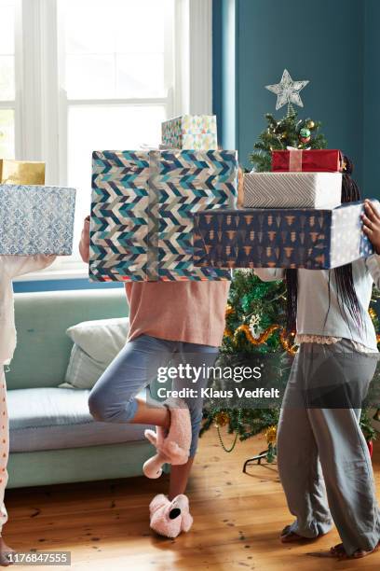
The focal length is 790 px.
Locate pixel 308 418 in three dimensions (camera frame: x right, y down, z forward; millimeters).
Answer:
(421, 471, 2791)

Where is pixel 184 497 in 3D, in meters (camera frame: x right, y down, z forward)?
(-0.02, 0.84, 3.10)

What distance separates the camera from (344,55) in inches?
173

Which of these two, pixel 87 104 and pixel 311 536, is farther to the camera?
pixel 87 104

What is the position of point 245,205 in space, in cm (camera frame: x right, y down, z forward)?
(9, -13, 126)

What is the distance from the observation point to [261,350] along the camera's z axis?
3.50m

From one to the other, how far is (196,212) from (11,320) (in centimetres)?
142

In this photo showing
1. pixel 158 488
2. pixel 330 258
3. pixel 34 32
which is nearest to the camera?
pixel 330 258

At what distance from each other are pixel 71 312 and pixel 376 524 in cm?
177

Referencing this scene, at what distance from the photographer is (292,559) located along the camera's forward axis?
284cm

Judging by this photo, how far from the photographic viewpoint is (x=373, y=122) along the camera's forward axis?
4.37 m

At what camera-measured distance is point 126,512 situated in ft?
10.8

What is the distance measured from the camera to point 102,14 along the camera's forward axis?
4.45 meters

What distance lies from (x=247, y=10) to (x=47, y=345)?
2.09 meters

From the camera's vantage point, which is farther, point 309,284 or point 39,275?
point 39,275

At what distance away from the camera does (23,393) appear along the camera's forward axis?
3.62 m

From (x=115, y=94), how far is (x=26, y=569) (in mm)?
2750

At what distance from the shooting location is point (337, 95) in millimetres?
4418

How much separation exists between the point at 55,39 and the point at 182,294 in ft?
7.44

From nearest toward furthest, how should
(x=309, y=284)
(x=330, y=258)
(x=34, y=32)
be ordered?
(x=330, y=258) → (x=309, y=284) → (x=34, y=32)

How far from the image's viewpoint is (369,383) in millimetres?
2445

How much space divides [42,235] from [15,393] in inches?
75.4

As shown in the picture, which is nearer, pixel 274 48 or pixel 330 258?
pixel 330 258
